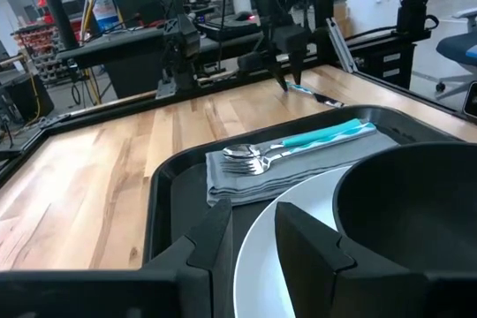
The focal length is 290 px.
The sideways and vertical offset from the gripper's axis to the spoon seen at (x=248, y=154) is 2 centimetres right and 7 centimetres down.
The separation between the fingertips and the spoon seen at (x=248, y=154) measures 29 centimetres.
